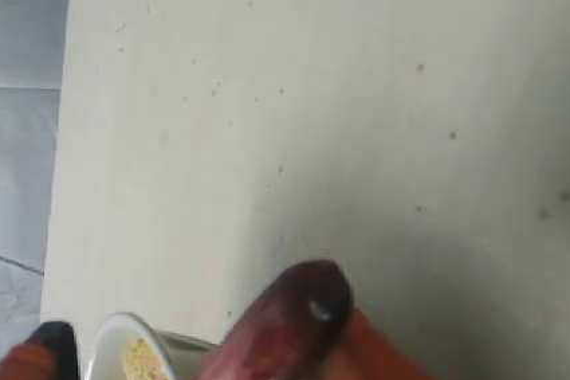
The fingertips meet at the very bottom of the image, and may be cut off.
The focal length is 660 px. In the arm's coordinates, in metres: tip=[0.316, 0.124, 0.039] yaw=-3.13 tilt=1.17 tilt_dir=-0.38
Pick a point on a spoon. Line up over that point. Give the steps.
Spoon: pixel (299, 316)
Going straight down, the gripper lands at: (209, 372)
Gap right in the image ≈ 0.025 m
Gap up in the image ≈ 0.015 m
Image right, in the arm's axes = (cos(yaw), sin(yaw)) = (cos(-3.13), sin(-3.13)) = (-1.000, -0.012)
Image up, in the arm's axes = (-sin(yaw), cos(yaw)) = (0.012, -1.000)
Move = gap right * image right + gap up * image up = 0.025 * (-1.000, -0.012) + 0.015 * (0.012, -1.000) = (-0.025, -0.015) m
Goal = tip + move = (0.316, 0.124) + (-0.025, -0.015) = (0.291, 0.109) m
Length of the move = sqrt((-0.025)^2 + (-0.015)^2) = 0.029 m
Already lined up (within 0.02 m)? 0.029 >= 0.02, so no
